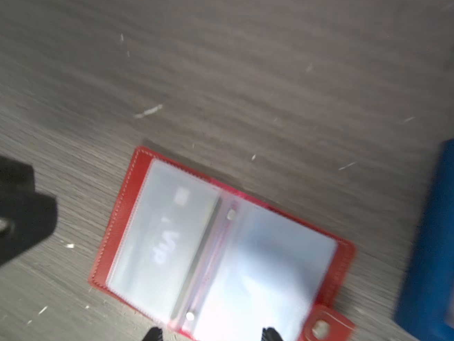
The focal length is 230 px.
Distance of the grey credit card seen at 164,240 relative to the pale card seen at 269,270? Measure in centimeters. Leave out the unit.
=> 7.5
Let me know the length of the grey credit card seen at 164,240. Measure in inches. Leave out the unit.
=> 3.9
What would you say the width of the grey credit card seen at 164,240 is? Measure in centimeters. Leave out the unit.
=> 5.5
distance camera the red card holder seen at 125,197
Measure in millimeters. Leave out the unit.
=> 174
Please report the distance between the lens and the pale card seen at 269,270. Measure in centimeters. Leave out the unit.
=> 15.4
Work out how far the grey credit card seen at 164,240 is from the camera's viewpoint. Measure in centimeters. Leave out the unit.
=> 16.7
